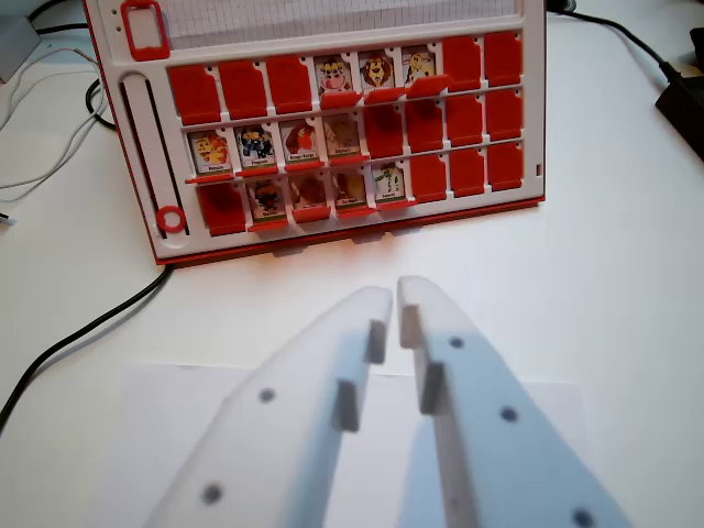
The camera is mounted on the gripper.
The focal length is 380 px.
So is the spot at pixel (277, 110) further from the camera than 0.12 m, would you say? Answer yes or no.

yes

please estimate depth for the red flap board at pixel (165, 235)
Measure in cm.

27.8 cm

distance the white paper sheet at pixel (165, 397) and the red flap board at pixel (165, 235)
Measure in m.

0.112 m

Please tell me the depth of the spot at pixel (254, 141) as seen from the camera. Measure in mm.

273 mm

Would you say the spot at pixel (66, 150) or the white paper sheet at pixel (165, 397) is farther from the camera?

the spot at pixel (66, 150)

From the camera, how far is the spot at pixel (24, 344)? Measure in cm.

26.1 cm

